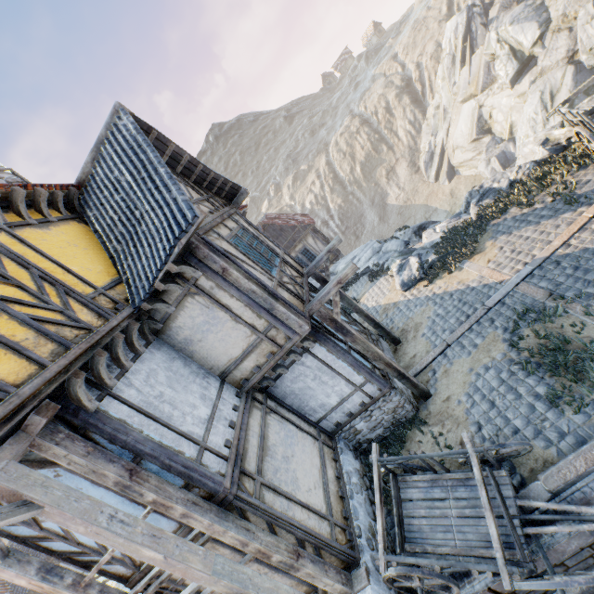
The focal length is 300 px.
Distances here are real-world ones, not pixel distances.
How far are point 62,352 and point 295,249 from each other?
18840 mm

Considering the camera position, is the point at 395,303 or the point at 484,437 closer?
the point at 484,437

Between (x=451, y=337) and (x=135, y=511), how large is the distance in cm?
820

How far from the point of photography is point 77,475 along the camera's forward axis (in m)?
4.46

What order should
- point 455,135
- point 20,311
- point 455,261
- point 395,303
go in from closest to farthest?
1. point 20,311
2. point 455,261
3. point 395,303
4. point 455,135

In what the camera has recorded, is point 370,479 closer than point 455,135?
Yes

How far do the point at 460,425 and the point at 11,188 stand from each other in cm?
1010

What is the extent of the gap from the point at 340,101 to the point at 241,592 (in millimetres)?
88636

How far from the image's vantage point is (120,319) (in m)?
5.15

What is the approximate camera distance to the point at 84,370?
4.64m

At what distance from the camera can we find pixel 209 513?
450cm

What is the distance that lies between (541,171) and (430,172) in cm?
3142

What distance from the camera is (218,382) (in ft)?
22.0

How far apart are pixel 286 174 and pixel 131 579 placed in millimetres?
74979

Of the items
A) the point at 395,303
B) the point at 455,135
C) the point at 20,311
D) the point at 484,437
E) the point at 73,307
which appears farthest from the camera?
the point at 455,135

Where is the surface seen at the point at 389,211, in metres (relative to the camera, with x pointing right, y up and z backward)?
(12.88, 11.98, -41.44)

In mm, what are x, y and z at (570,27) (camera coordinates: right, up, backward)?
(19557, 19291, -21250)

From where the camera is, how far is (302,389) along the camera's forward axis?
7715 millimetres

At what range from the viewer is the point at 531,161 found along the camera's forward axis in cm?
1021

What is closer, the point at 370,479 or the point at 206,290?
the point at 206,290

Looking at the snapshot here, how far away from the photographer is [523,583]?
4.00 metres

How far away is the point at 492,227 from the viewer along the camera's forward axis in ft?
33.1

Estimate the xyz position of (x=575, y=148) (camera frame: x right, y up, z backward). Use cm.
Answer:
(840, 449, -895)
